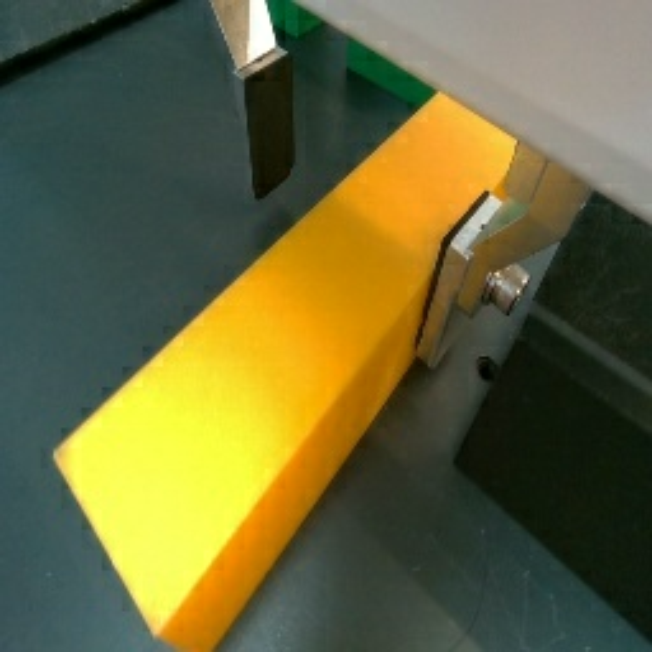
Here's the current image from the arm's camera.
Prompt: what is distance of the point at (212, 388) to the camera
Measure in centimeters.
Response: approx. 8.8 centimeters

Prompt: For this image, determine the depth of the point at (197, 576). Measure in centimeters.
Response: approx. 7.0 centimeters

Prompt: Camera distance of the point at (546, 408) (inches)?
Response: approx. 3.4 inches

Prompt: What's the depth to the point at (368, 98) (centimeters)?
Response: approx. 22.1 centimeters

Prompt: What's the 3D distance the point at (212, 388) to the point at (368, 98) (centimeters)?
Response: approx. 17.7 centimeters

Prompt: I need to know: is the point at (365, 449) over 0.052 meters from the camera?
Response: yes

